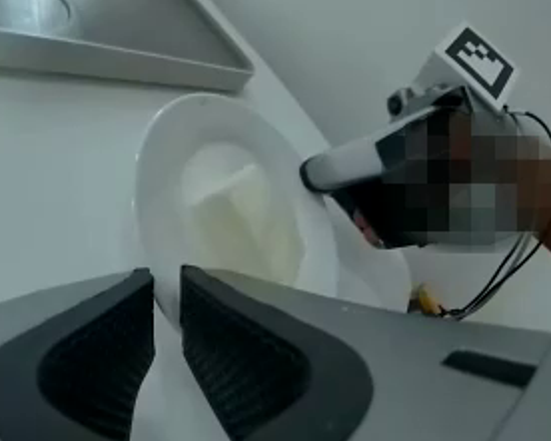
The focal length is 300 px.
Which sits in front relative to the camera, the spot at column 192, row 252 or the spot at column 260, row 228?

The spot at column 192, row 252.

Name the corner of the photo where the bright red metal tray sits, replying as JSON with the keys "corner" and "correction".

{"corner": "top left", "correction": "The tray is grey, not bright red."}

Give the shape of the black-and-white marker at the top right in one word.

Square

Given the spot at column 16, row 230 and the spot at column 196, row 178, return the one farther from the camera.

The spot at column 196, row 178.

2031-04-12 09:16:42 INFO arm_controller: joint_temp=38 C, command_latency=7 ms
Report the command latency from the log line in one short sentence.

The command latency is 7 ms.

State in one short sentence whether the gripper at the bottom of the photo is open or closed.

The gripper is slightly open, with a narrow gap between its fingers.

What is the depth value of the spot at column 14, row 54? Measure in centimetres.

About 11.1 centimeters.

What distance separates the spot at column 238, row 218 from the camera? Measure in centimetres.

About 16.5 centimeters.

